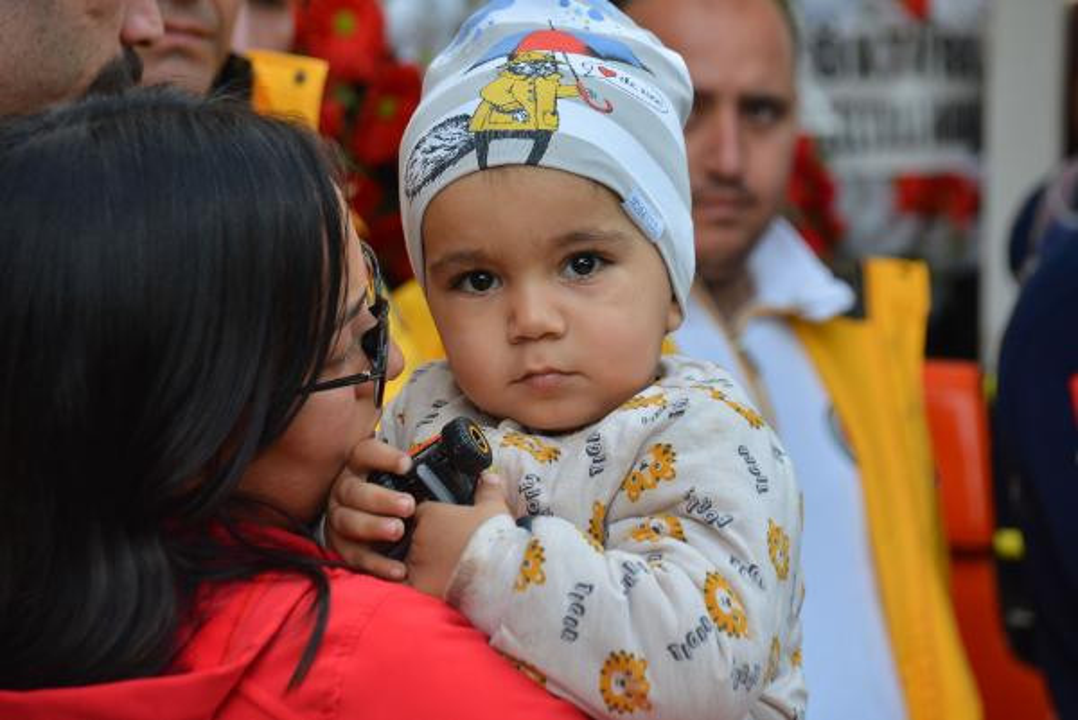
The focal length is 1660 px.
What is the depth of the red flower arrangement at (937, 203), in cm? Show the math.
Edges: (893, 186), (980, 204)
Real size ~ 29.7 cm
Size in the image = sqrt((980 - 893)**2 + (204 - 186)**2) = 89 px
Depth = focal length * real size / size in the image = 1660 * 29.7 / 89 = 554.0 cm
